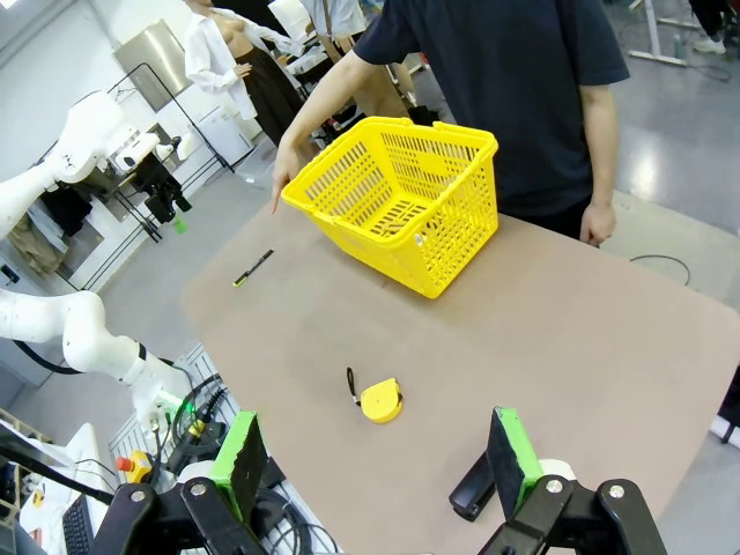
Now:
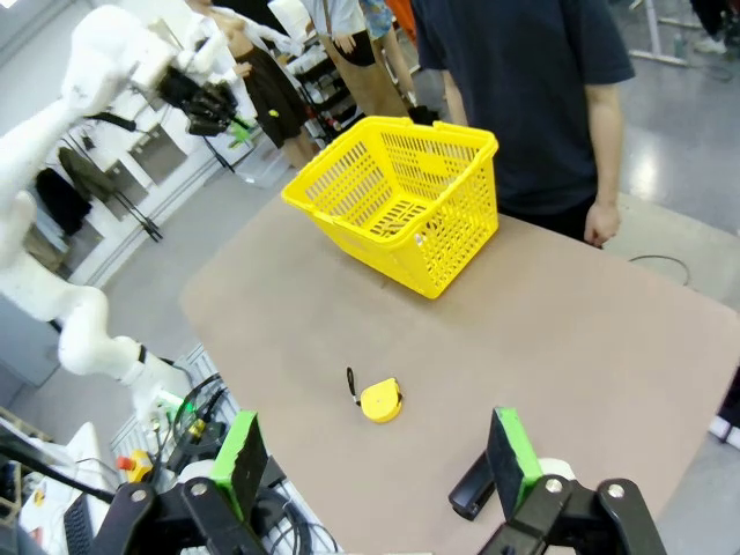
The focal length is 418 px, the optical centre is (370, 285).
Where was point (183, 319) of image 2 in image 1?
[183, 320]
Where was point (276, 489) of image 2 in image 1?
[276, 490]
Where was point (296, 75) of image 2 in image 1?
[296, 76]
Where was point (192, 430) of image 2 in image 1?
[191, 431]
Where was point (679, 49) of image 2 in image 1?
[678, 49]
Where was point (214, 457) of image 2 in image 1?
[214, 457]
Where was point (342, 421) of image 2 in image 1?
[343, 421]
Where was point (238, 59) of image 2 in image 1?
[238, 60]
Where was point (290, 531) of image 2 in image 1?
[290, 532]
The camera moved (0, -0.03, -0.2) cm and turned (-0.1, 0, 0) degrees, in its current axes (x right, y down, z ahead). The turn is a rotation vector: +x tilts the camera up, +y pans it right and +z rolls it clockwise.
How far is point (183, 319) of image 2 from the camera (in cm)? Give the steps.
Match in image 1: (183, 320)
Lens distortion: too large to triangulate
Depth by eye ≈ 277.8 cm
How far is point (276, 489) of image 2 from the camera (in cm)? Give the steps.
Match in image 1: (276, 490)
Lens distortion: too large to triangulate
Depth by eye ≈ 75.8 cm
